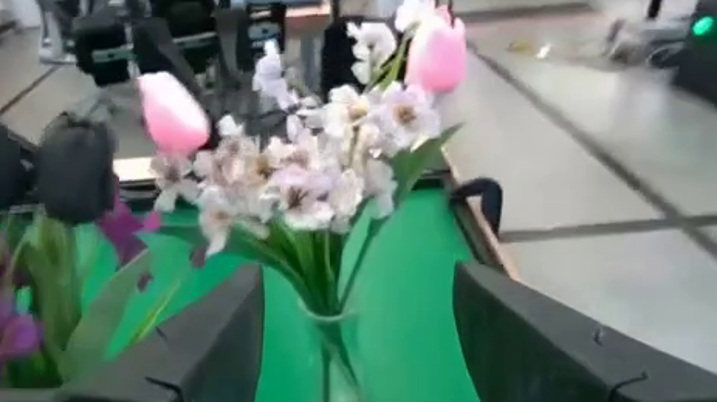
Note to self: check how much farther point [219, 198] is from the camera than point [47, 258]. Measure in cm.
4.0cm
Distance from camera to point [530, 45] minus distance to point [251, 192]: what is it, in cm?
401.4cm
Distance of point [575, 0] from the lens, in cm?
500.8cm
Can you tell how far point [273, 310] is from the camera, in cm?
57.7cm
